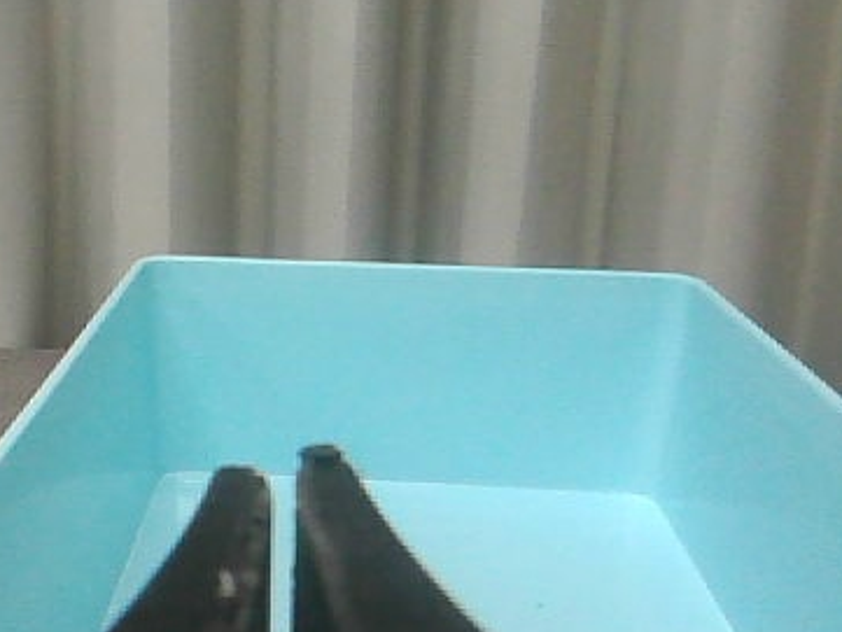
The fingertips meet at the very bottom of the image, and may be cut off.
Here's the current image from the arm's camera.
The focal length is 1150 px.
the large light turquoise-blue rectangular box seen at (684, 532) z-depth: 0.444 m
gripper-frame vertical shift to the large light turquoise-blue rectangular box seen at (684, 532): Down 0.176 m
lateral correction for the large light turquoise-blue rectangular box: Right
